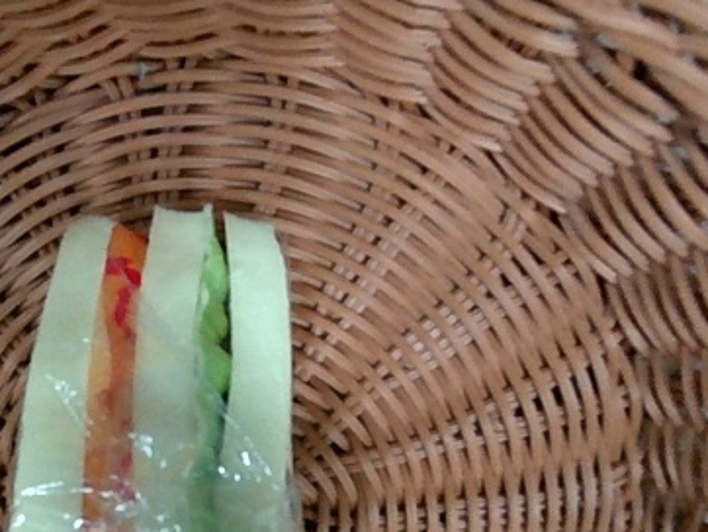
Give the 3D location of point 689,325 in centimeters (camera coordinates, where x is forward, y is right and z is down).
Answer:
(17.3, 7.2, 1.3)

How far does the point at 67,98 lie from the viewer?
0.559 ft

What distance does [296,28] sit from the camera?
0.523ft

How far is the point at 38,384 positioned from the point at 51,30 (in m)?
0.08

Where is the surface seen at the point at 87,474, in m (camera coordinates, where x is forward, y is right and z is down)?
(0.126, -0.047, 0.037)

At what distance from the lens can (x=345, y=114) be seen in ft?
0.56

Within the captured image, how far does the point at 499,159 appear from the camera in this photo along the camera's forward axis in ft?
0.57

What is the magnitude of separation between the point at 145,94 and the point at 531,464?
0.13 meters

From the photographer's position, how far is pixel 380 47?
160 millimetres

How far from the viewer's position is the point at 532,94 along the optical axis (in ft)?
0.51

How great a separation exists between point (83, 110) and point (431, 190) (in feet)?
0.27

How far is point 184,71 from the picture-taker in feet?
0.56

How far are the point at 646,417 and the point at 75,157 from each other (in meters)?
0.15

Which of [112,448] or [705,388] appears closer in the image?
[112,448]

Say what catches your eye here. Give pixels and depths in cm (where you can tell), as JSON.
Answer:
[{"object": "clear-wrapped sandwich", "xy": [151, 499]}, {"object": "woven basket floor", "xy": [511, 245], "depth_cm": 17.9}]

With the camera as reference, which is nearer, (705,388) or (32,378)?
(32,378)

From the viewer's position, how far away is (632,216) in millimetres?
166

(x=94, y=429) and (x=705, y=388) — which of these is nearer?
(x=94, y=429)
